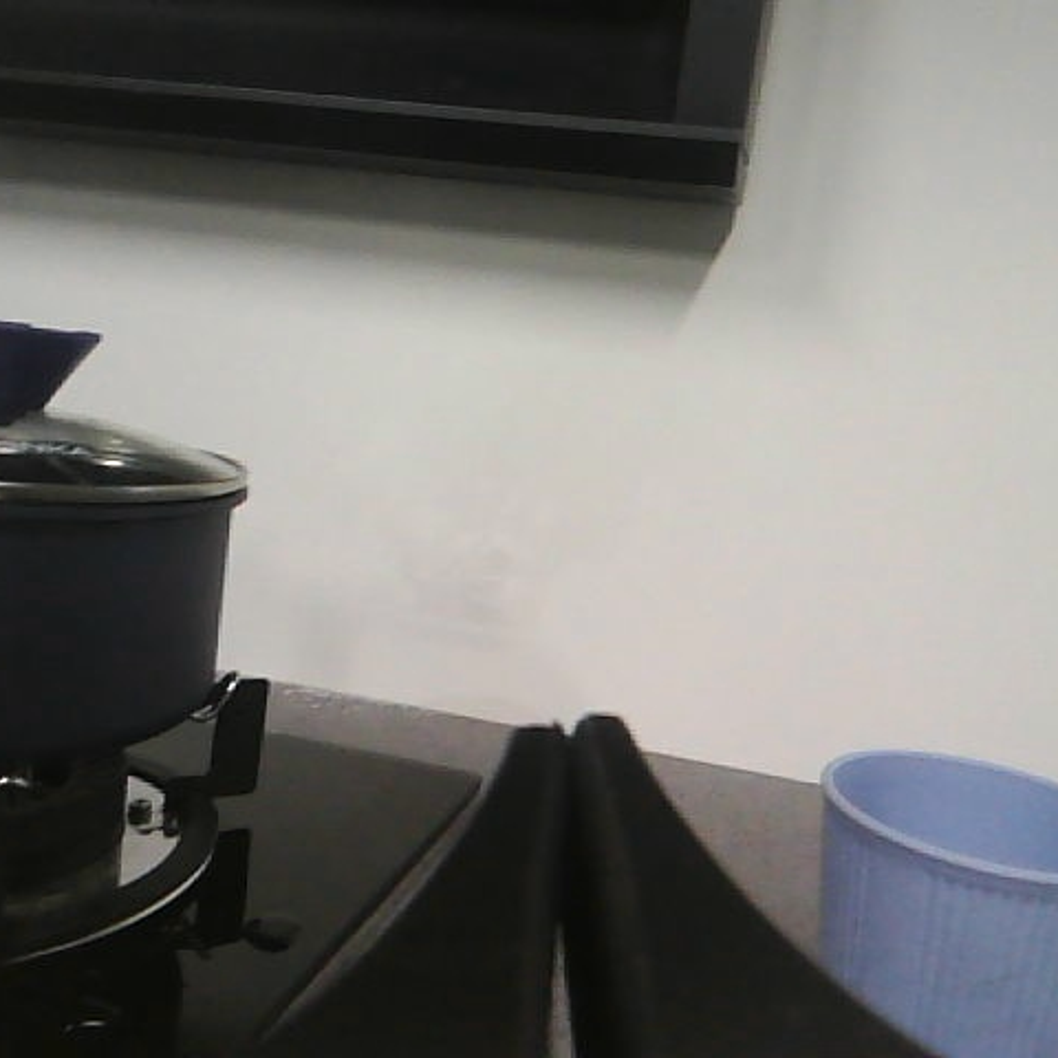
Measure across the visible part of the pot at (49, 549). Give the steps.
True size ≈ 14.5 cm
Edges: (56, 331), (56, 759)
Size in pixels = 759 - 331 = 428 px
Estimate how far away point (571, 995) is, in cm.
9.9
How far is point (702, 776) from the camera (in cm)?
58.0
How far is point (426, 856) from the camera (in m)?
0.447
